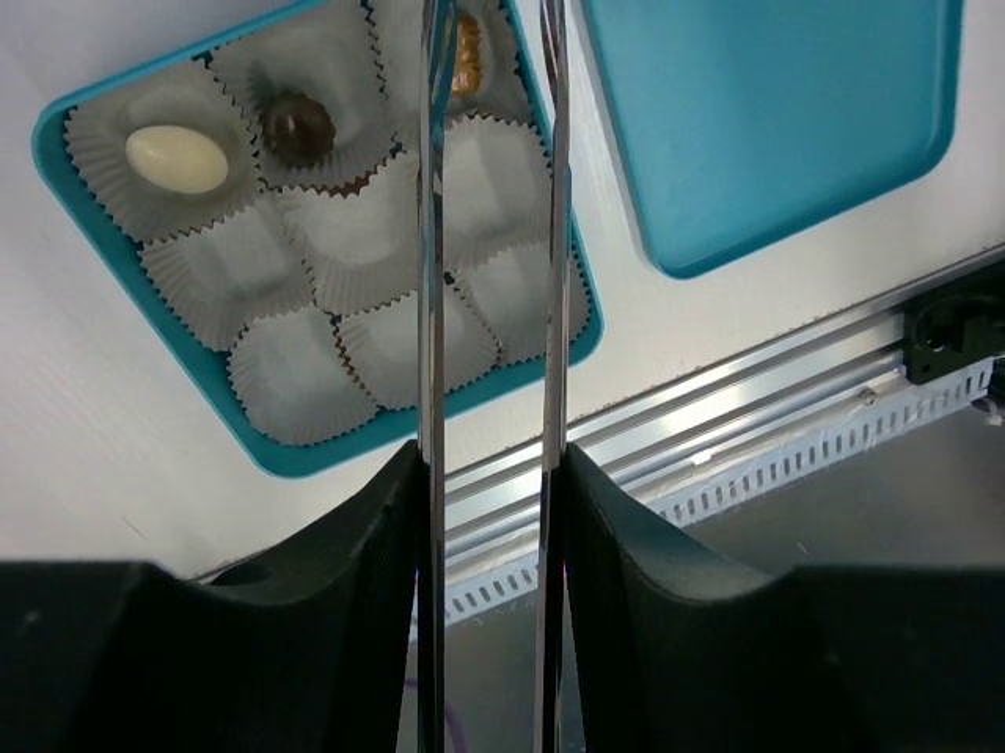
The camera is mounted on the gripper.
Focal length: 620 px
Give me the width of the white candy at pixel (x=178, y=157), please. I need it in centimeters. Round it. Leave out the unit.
3
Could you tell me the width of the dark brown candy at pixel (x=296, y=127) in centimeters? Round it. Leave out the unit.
3
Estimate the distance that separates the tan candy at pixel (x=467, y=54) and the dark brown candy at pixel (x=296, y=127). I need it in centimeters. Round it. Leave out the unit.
8
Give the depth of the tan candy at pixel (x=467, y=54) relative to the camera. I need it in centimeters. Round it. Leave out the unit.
26
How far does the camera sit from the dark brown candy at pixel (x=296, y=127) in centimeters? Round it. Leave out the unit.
26
